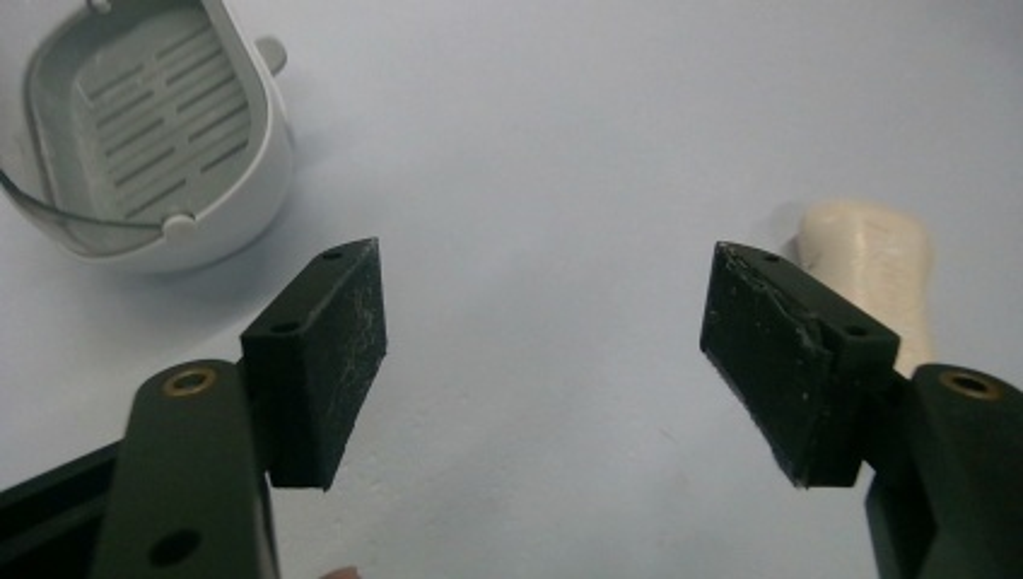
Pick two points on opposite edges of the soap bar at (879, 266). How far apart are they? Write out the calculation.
Actual size ~ 5.7 cm
Opposite edges: (822, 203), (927, 319)
Apparent size = sqrt((927 - 822)**2 + (319 - 203)**2) = 156 px
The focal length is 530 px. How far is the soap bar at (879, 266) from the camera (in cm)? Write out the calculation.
Depth = focal length * actual size / apparent size = 530 * 5.7 / 156 = 19.4 cm
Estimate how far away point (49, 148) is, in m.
0.189
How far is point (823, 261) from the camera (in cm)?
20.2
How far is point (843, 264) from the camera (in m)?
0.196
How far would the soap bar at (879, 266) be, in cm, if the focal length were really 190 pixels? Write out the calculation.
Depth = focal length * actual size / apparent size = 190 * 5.7 / 156 = 6.9 cm
